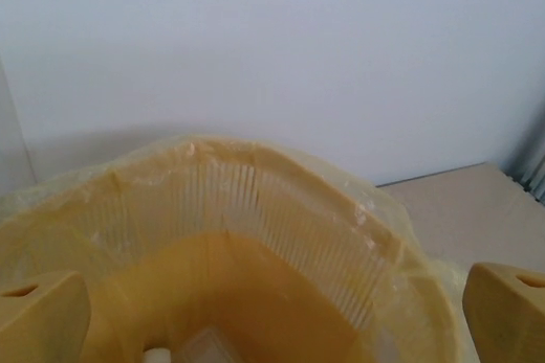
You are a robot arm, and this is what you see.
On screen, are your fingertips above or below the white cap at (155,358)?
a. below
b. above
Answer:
b. above
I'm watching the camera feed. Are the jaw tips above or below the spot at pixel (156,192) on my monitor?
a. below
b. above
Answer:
a. below
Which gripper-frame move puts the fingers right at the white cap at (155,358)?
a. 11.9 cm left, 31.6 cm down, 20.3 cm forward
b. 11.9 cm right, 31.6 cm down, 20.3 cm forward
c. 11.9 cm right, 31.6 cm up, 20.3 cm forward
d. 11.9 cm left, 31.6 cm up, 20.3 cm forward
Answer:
a. 11.9 cm left, 31.6 cm down, 20.3 cm forward
